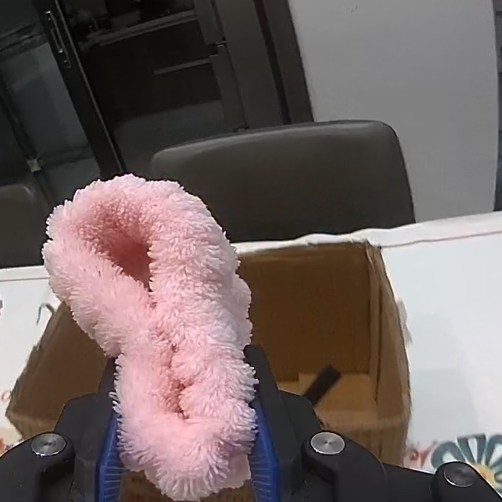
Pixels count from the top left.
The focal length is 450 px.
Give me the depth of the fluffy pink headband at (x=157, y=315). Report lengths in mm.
102 mm, roughly.
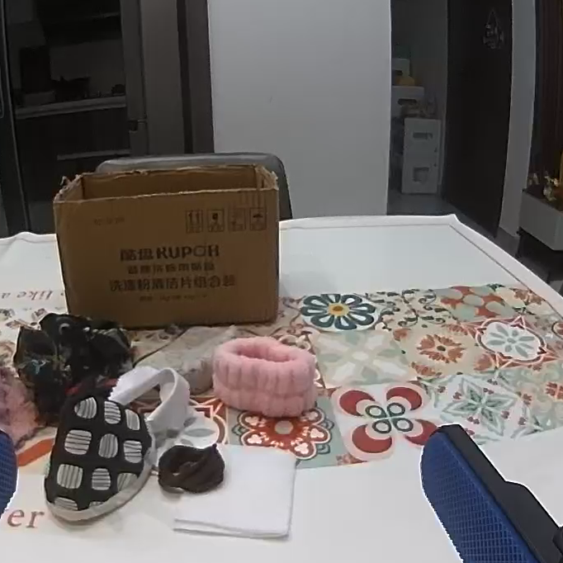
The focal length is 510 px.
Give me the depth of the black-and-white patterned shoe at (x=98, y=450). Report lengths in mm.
324 mm, roughly.
